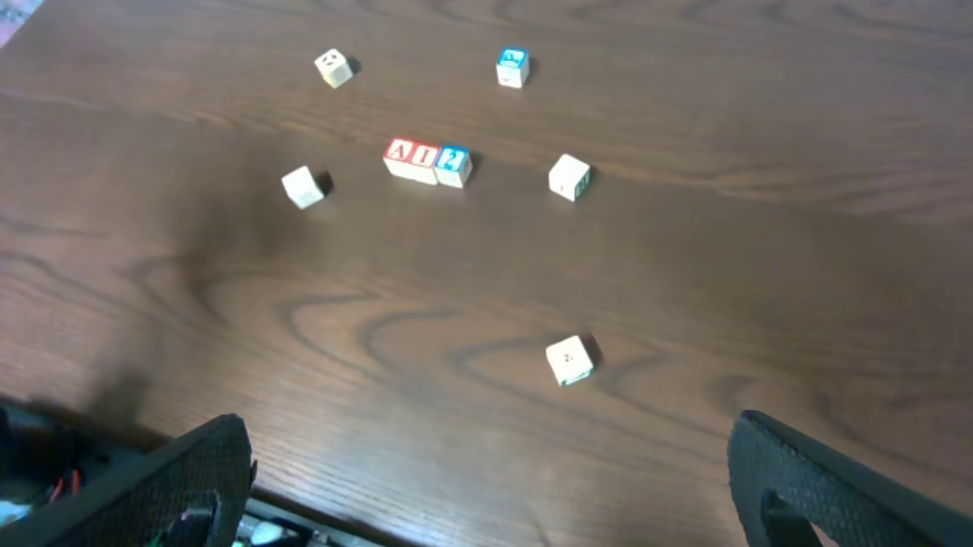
- Measure the width of the side block near (570, 177) from the image.
[A] 8.5 centimeters [B] 4.1 centimeters
- B
- Can you tell me which is farther away, the blue block near (511, 67) or the side block near (570, 177)?
[A] the blue block [B] the side block
- A
